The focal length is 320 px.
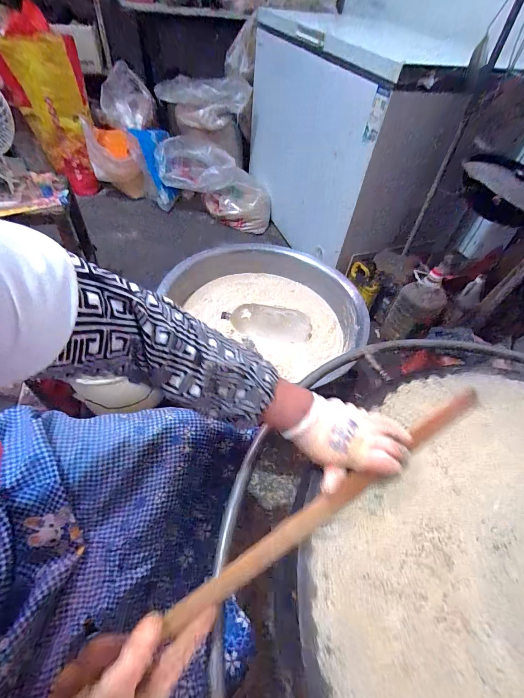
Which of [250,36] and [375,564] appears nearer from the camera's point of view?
[375,564]

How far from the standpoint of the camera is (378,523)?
38.2 centimetres

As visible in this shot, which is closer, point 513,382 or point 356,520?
point 356,520

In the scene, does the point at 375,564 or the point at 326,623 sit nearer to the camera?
the point at 326,623

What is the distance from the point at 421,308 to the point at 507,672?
1.03m

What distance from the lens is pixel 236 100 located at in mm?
1508

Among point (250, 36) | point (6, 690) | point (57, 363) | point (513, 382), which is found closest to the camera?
point (57, 363)

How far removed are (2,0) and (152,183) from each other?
49.29 inches

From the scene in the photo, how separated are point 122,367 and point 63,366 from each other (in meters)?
0.05

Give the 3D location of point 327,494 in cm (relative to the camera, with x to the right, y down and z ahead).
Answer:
(7.5, 16.7, 36.8)

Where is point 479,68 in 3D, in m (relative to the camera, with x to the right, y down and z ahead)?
(0.575, -0.740, 0.841)

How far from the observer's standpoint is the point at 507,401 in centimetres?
50.1

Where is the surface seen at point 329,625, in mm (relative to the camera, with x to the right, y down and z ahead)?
(67, 276, 319)

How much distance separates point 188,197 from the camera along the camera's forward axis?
1677mm

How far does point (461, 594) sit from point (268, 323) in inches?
25.31

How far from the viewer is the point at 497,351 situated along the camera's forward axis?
0.60m

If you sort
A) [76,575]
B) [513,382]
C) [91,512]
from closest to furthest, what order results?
[76,575]
[91,512]
[513,382]

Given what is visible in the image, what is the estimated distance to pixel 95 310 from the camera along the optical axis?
24.6 centimetres

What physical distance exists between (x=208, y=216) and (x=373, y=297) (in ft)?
3.33

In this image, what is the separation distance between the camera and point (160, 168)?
1.61 metres

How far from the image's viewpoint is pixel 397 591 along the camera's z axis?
1.118ft

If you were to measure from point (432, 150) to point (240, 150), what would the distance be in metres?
1.09

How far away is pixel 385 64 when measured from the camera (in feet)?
4.09
